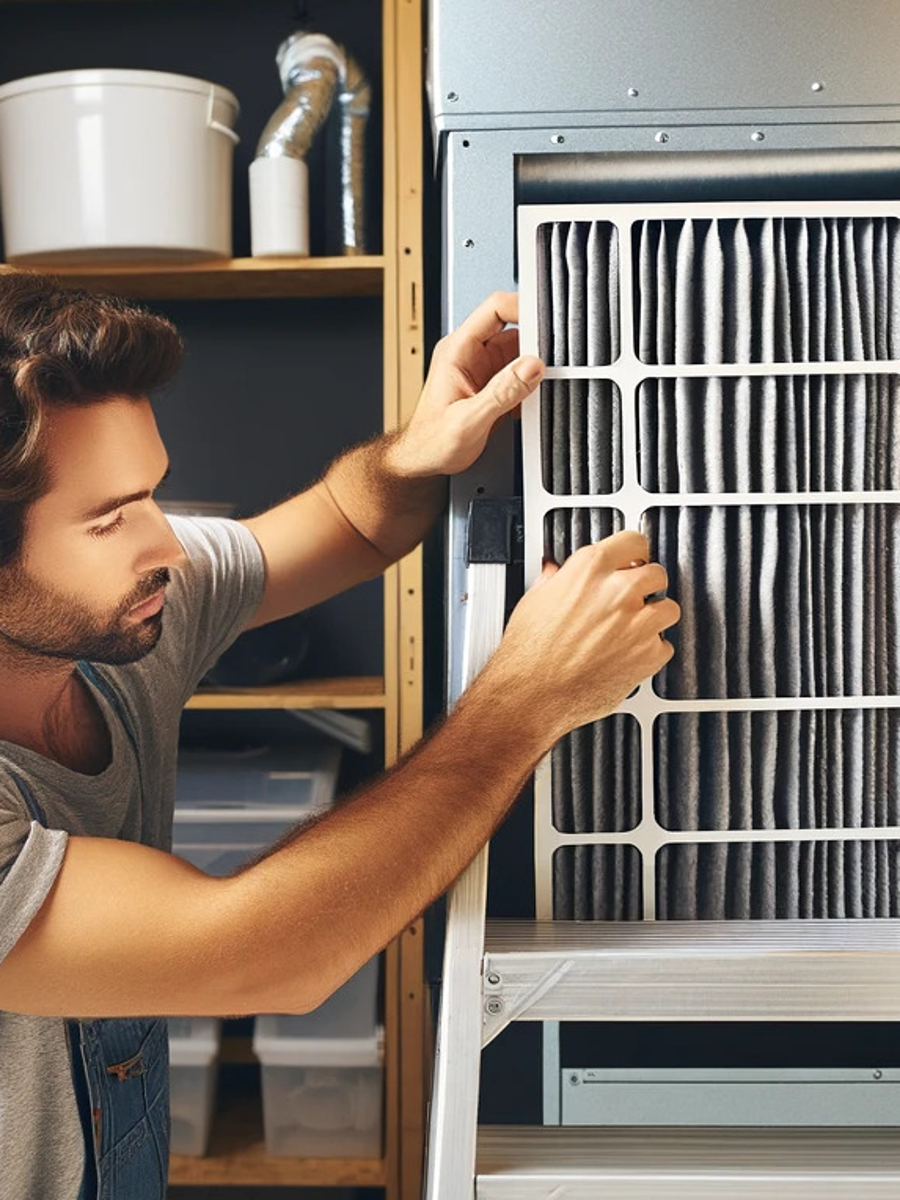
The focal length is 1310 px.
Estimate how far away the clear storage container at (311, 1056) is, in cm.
186.4
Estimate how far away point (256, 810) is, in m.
1.873
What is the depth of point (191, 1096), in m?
1.866
